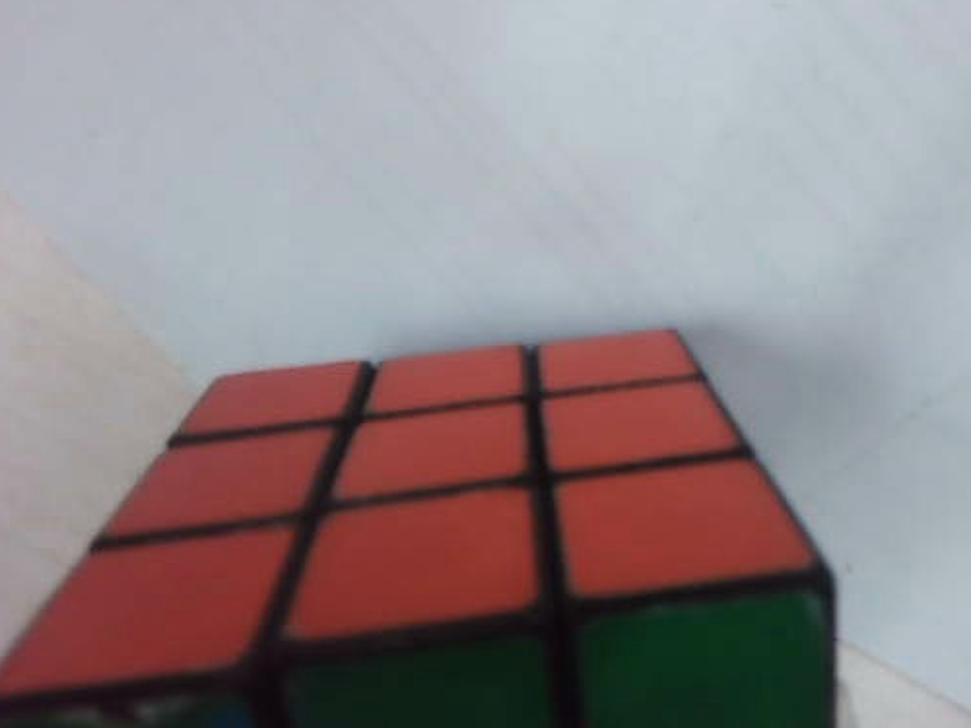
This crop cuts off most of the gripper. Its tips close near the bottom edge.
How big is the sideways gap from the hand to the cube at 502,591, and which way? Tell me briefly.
Roughly 0.3 cm right.

